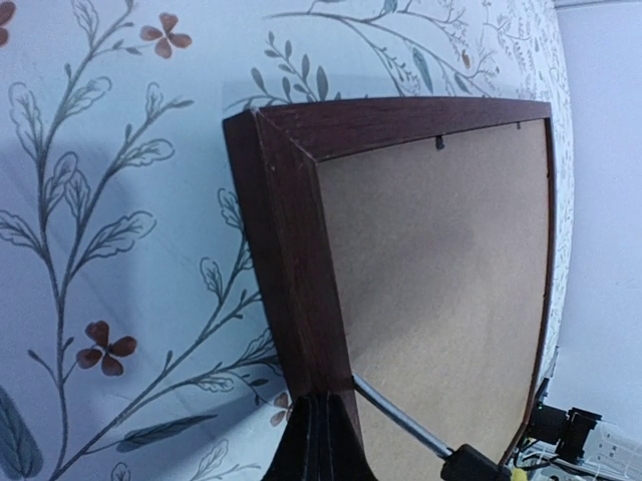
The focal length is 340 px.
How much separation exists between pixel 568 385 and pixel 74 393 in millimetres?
859

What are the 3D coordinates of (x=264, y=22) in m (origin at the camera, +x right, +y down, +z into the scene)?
(-0.015, -0.061, 0.084)

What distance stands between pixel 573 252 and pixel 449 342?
591 mm

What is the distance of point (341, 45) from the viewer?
0.341 feet

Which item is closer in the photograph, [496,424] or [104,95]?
[104,95]

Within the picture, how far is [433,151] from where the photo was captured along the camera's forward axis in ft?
0.429

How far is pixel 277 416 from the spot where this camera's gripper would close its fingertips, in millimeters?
17

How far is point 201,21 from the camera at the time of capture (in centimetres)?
7.2

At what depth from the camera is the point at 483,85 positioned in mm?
183

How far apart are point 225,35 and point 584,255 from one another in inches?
28.38

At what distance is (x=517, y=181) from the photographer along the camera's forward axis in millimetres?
211

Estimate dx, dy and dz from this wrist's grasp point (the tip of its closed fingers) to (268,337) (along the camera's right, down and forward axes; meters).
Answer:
(-0.015, -0.022, 0.002)

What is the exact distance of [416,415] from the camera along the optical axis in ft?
0.480

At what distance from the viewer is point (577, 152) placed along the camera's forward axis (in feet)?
1.700

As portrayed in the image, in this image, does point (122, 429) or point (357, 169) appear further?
point (357, 169)

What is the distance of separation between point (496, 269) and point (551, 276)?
7.89 inches

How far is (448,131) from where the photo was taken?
0.418ft

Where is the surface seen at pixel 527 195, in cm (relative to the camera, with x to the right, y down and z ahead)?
(16.4, -3.1, 23.4)

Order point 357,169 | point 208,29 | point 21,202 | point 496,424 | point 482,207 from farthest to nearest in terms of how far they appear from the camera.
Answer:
point 496,424
point 482,207
point 357,169
point 208,29
point 21,202

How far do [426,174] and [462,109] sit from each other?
0.039 m

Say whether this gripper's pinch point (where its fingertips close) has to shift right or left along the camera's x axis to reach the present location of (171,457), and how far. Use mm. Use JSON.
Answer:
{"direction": "left", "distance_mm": 42}

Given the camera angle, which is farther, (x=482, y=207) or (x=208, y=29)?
(x=482, y=207)

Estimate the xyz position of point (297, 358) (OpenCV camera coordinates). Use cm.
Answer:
(-0.6, 3.3, 8.9)

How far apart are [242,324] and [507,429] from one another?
0.389 meters

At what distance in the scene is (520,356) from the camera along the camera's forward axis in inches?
11.01

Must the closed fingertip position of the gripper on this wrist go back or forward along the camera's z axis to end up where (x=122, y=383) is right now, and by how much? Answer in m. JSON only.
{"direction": "back", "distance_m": 0.025}

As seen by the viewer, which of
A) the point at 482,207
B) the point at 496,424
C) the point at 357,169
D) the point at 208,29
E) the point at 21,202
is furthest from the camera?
the point at 496,424
